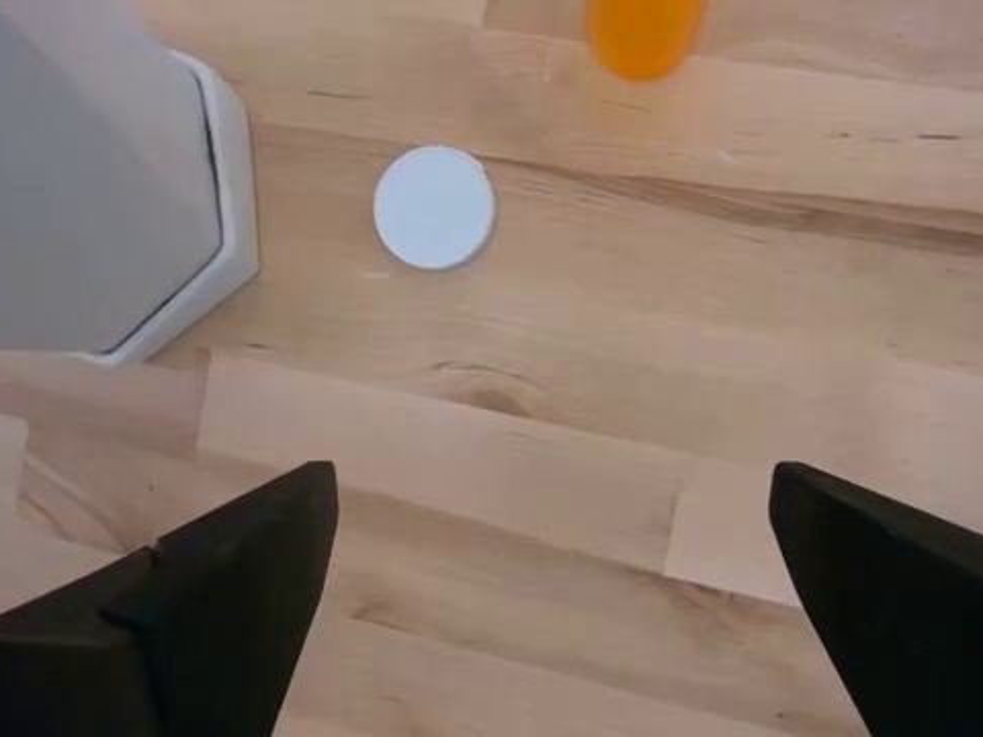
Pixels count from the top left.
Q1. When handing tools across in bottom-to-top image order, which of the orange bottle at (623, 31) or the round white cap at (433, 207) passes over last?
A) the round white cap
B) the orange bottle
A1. B

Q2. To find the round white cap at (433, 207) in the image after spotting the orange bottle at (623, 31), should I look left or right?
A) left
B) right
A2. A

